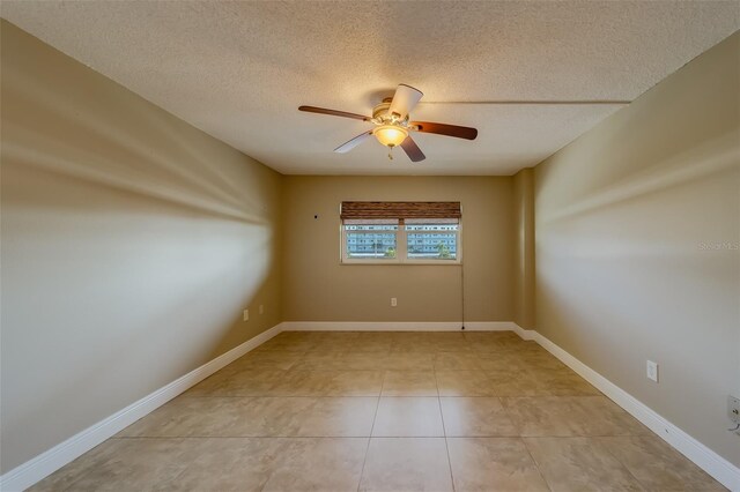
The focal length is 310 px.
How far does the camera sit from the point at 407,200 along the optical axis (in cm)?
441

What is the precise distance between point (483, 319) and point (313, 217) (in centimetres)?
282

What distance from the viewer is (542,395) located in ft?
8.02

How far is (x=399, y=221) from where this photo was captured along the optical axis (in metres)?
4.47

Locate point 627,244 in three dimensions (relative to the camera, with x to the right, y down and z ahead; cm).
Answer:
(187, -1, 223)

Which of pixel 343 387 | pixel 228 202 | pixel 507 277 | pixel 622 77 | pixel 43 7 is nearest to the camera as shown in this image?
pixel 43 7

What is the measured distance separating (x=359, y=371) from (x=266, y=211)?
7.54 ft

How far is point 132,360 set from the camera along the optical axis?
2074 mm

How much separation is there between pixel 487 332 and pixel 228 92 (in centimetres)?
404

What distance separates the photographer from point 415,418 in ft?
6.98

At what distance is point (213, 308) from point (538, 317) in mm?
3713

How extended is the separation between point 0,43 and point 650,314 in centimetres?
386

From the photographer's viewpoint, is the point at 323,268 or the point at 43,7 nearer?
the point at 43,7

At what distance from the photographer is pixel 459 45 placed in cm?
159

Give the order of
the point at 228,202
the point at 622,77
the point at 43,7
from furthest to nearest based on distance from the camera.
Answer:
1. the point at 228,202
2. the point at 622,77
3. the point at 43,7

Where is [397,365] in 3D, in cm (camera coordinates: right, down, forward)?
(27, 121, 310)

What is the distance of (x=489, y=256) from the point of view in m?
4.37

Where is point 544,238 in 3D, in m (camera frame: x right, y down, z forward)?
(2.05, -0.09, 3.62)

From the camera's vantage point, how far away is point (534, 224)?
3896 mm

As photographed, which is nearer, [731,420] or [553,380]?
[731,420]

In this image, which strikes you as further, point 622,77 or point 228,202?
point 228,202

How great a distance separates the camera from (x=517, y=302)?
4.18 metres

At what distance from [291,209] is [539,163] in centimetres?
331
